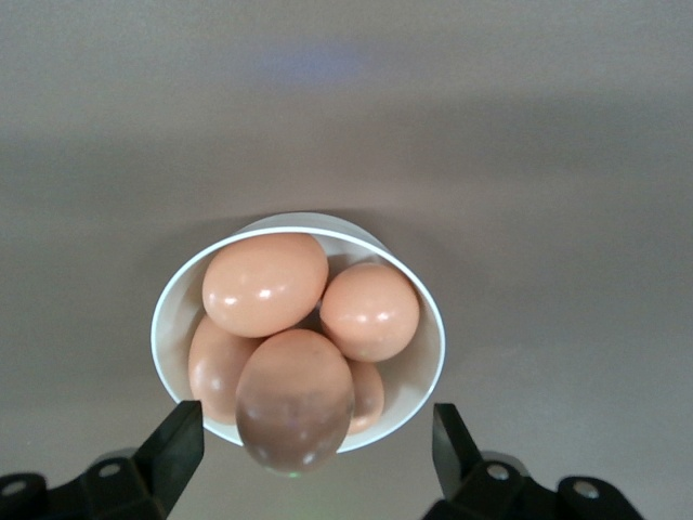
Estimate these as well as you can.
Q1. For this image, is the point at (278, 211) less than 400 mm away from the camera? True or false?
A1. True

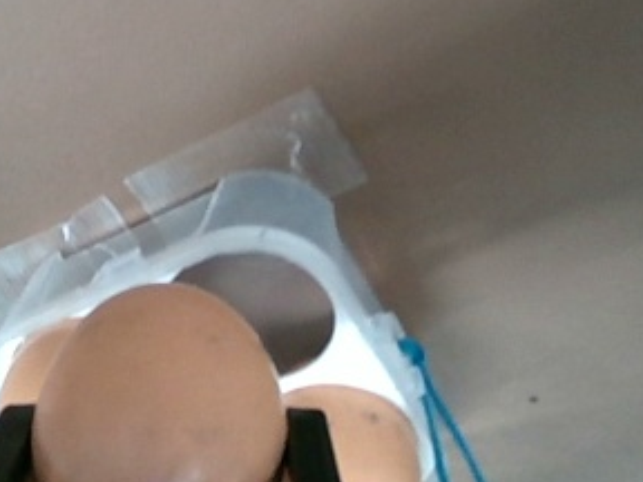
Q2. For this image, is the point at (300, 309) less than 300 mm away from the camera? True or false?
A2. True

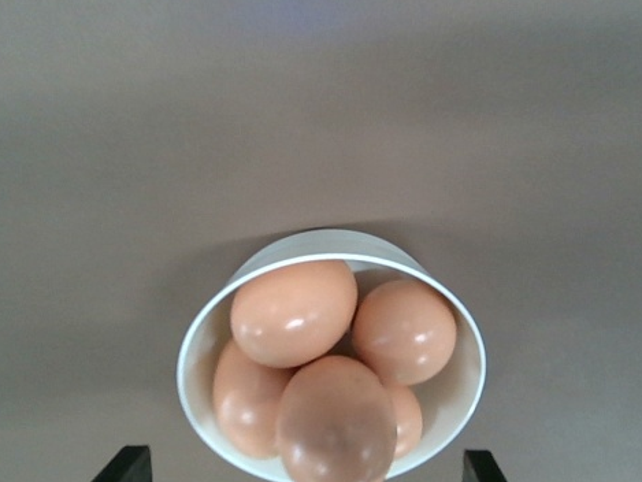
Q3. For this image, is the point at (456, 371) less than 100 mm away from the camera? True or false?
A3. False

